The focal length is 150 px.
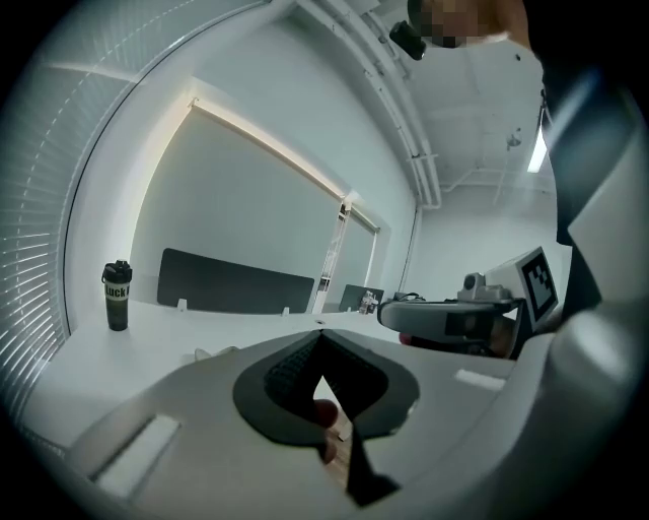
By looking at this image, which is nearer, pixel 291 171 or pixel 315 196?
pixel 291 171

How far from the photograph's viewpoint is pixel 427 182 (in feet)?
6.596

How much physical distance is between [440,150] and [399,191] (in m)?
1.221

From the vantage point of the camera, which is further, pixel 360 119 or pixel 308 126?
pixel 360 119

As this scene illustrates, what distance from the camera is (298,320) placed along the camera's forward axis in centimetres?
83.5

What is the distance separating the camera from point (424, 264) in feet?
8.030

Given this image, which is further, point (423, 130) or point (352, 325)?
point (423, 130)

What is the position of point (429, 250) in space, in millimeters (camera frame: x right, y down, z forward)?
(1947, -142, 2436)

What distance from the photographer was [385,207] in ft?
5.279

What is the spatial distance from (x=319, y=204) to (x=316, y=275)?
556 millimetres

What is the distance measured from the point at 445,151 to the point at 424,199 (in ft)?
3.033

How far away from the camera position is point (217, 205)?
0.672 m

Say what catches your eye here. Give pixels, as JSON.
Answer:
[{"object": "cup", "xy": [118, 296]}]

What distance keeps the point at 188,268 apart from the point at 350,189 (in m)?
1.187

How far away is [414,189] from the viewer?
7.645 ft

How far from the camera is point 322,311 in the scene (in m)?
1.293

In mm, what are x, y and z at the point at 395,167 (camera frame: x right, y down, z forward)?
(992, -1216, 1753)

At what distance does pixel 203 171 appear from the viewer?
588mm
